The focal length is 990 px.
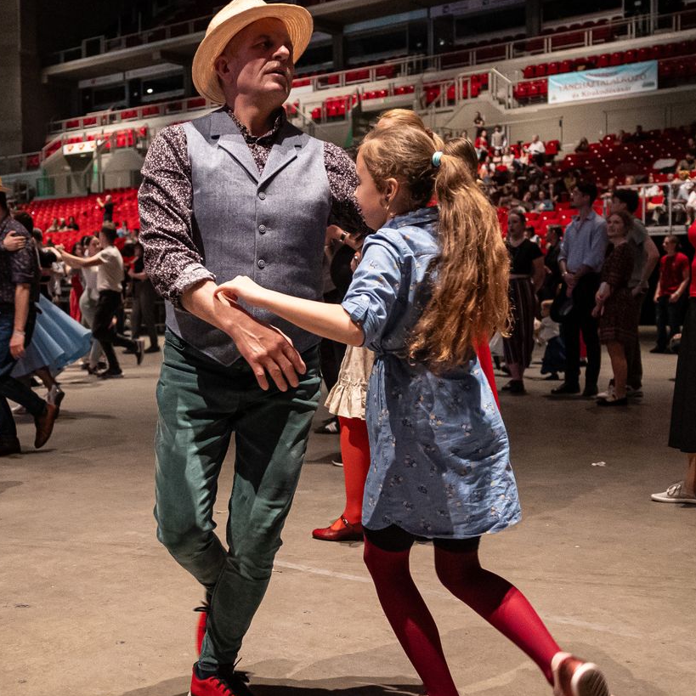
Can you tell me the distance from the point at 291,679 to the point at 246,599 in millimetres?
409

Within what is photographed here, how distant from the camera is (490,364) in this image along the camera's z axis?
3.40m

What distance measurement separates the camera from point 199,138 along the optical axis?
2.29 metres

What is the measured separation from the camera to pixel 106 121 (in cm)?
3057

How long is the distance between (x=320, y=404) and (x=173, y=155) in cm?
586

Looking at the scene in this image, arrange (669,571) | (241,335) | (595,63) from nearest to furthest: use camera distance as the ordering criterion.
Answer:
(241,335) < (669,571) < (595,63)

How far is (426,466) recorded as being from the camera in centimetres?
217

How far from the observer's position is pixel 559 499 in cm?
475

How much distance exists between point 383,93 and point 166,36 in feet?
34.5

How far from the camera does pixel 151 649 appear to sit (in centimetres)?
283

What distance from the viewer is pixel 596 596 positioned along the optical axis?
10.8 ft

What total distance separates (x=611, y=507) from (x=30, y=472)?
3.13m

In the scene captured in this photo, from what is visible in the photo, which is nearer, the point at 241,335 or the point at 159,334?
the point at 241,335

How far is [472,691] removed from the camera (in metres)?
2.55

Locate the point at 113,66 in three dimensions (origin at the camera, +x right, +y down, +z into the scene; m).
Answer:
(-7.70, -9.24, 32.57)

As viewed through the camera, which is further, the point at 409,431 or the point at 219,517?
the point at 219,517

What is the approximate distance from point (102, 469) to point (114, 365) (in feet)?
15.8

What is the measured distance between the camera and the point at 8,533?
4166mm

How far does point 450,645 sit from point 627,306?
516cm

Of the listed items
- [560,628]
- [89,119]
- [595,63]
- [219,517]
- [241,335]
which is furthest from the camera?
[89,119]

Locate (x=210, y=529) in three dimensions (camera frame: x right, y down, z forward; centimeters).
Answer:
(-33, 43, 234)

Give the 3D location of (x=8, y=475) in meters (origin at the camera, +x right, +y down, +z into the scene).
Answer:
(-1.87, 0.70, 5.41)

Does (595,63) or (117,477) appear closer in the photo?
(117,477)
